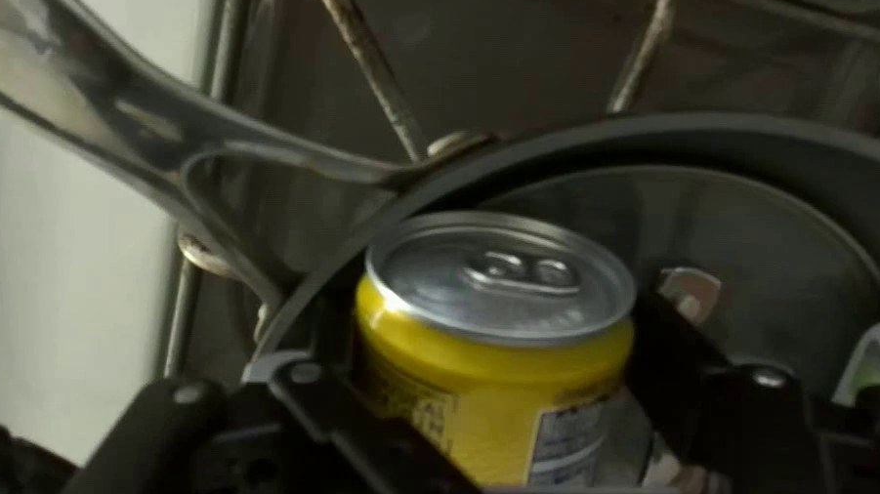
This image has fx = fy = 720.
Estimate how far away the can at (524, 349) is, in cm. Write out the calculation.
Real span ≈ 5.1 cm
Edges: (366, 366), (634, 338)
Apparent span = √((634 − 366)² + (366 − 338)²) = 269 px
Distance from the camera = focal length × real span ÷ apparent span = 720 × 5.1 ÷ 269 = 13.7 cm
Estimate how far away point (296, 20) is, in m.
0.213
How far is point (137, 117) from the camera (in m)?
0.119
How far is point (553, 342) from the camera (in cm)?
12.9
